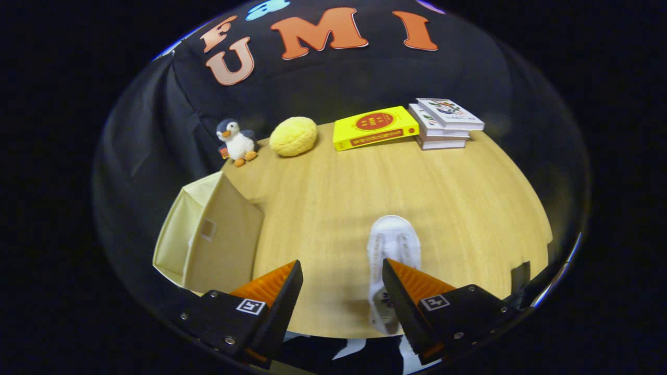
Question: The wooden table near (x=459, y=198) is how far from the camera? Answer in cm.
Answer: 31.9 centimetres

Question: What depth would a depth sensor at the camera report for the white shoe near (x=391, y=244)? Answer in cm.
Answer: 23.6 centimetres

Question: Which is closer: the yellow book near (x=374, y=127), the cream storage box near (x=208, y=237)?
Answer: the cream storage box

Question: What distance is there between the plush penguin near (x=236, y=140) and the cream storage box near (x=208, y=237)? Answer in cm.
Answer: 51.3 centimetres

